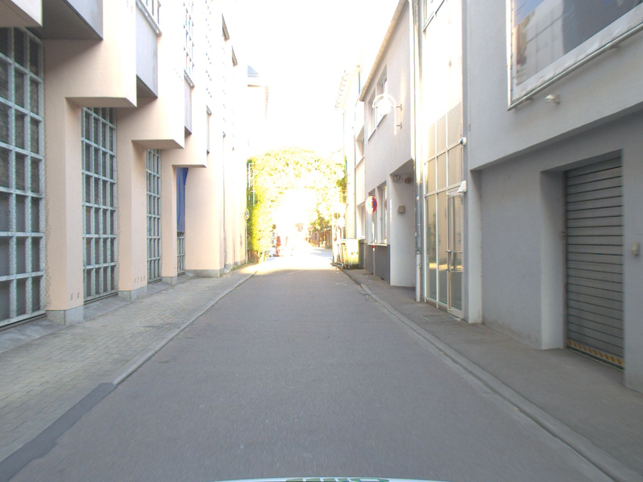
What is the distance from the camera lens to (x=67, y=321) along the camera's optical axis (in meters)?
10.6

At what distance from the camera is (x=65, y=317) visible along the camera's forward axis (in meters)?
10.7

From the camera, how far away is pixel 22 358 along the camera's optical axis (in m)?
7.95

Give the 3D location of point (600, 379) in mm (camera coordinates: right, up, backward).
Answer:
(2988, -1413, -7047)

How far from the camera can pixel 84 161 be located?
1263 centimetres

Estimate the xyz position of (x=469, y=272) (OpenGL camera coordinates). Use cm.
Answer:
(263, -53, -1164)

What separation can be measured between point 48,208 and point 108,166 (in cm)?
394

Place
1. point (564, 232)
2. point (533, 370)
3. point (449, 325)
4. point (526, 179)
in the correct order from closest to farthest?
point (533, 370), point (564, 232), point (526, 179), point (449, 325)

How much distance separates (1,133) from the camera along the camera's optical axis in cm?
918

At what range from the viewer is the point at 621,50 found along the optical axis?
21.0 ft

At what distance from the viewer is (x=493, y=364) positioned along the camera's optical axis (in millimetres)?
8130

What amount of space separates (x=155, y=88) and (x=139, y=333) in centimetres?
648

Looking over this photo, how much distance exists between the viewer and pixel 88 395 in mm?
6249

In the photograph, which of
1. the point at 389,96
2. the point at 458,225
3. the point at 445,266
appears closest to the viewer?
the point at 458,225

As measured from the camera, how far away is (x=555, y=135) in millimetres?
7879

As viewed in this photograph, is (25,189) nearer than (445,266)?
Yes

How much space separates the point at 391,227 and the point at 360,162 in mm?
11344

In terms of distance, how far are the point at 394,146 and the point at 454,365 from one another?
12152mm

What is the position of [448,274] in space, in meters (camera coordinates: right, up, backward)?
(2.56, -0.65, -13.21)

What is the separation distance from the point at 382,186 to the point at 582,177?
596 inches

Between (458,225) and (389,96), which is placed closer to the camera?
(458,225)

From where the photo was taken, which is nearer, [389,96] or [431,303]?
[431,303]

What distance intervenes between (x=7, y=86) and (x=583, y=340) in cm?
865
